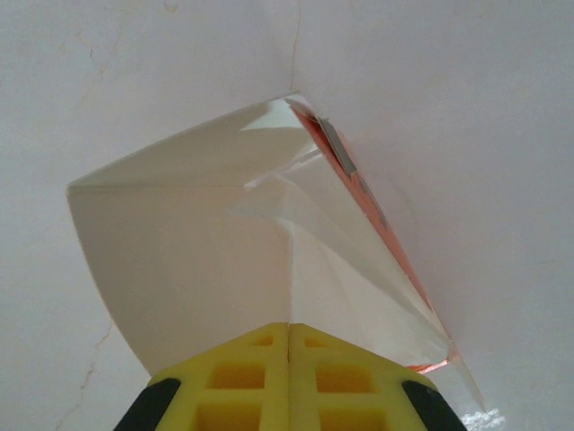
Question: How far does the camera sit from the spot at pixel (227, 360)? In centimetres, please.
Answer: 7.1

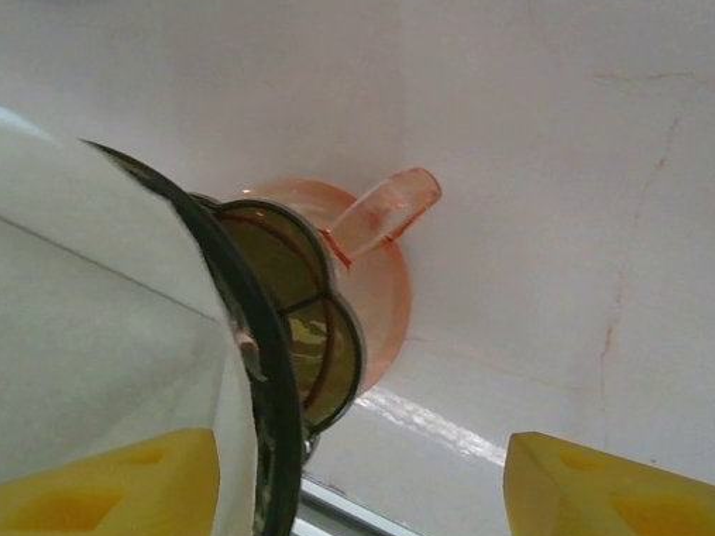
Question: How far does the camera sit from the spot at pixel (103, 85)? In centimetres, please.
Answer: 27.3

